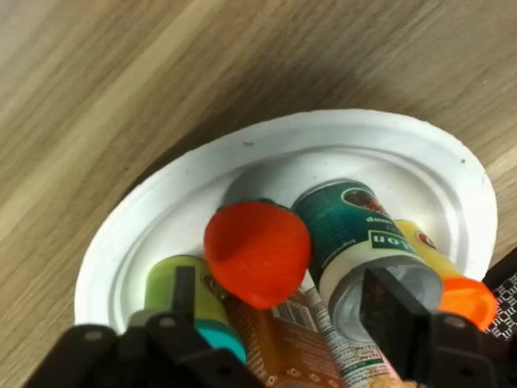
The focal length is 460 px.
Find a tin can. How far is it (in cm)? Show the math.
Pixel: (360, 243)
Edge pixels: (312, 278), (402, 234)
Apparent size = √((402 − 312)² + (278 − 234)²) = 100 px
Real size ≈ 4.0 cm
Distance from the camera = focal length × real size ÷ apparent size = 460 × 4.0 ÷ 100 = 18.4 cm
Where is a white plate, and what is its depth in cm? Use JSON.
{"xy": [380, 148], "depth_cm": 19.2}
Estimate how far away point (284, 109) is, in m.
0.196
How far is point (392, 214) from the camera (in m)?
0.233
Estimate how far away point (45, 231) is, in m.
0.221
